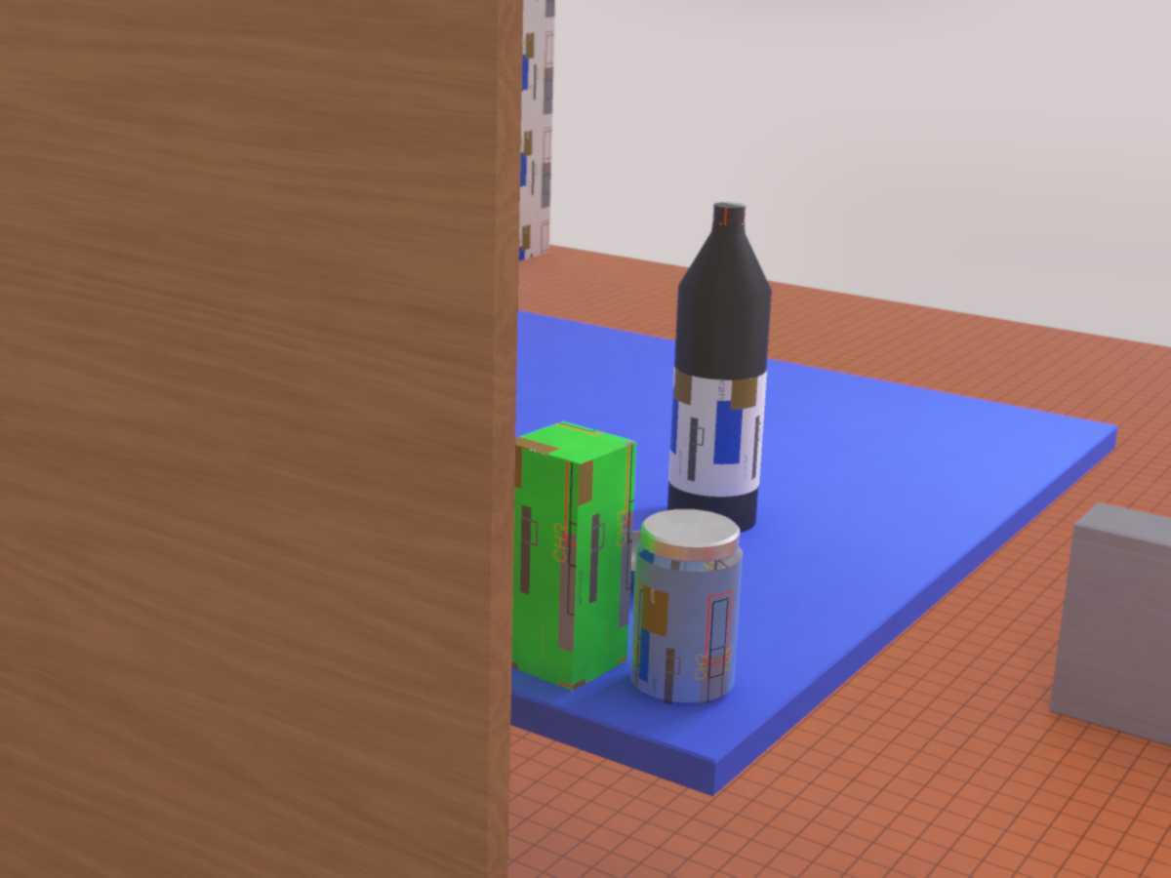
**The bottle at pixel 720,375 closer than 8 ft to the lens?
[A] Yes [B] No**
A

**distance from camera to the box at pixel 572,553?
[A] 2 ft [B] 7 ft [C] 14 ft [D] 4 ft**
D

**Tell me how far into the scene the jar at pixel 686,607 sits, measured from the camera.
[A] 14 ft [B] 4 ft [C] 7 ft [D] 2 ft**
B

**So how far away from us is the surface at 537,668 in this picture?
[A] 4 ft [B] 19 ft [C] 9 ft**
A

**What's the camera's distance to the surface at 636,518?
[A] 5 ft [B] 20 ft [C] 10 ft [D] 3 ft**
A

**Please tell me the depth of the surface at 537,622 as seen from the camera.
[A] 13 ft [B] 4 ft [C] 2 ft [D] 7 ft**
B

